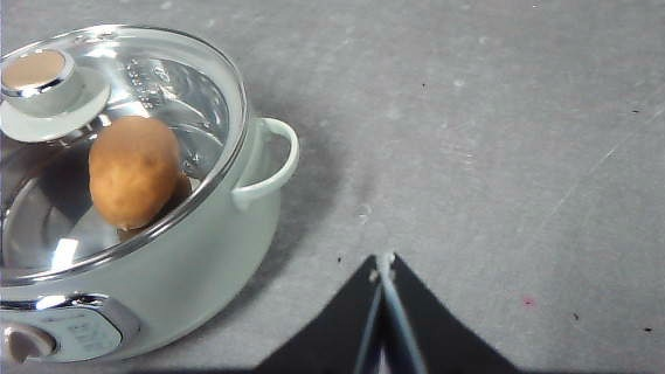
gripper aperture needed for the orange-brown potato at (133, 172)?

Side to side, the width of the orange-brown potato at (133, 172) is about 3.2 inches.

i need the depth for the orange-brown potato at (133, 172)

The orange-brown potato at (133, 172) lies at roughly 15.2 inches from the camera.

